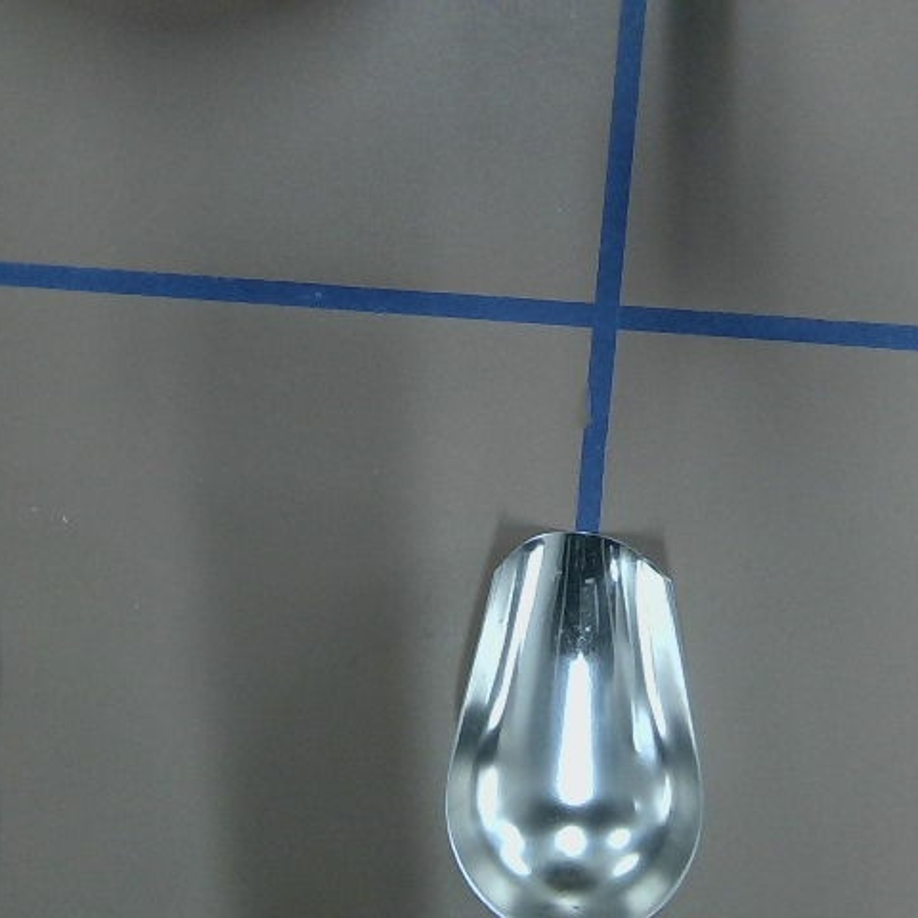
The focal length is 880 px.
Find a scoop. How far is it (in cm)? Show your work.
Location: (574, 802)
Edge pixels: (459, 724), (691, 724)
Apparent span = 691 - 459 = 232 px
Actual span ≈ 9.1 cm
Depth = focal length × actual span / apparent span = 880 × 9.1 / 232 = 34.5 cm
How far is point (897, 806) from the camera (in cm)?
36.7
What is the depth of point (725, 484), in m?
0.362
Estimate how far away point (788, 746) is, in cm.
36.8
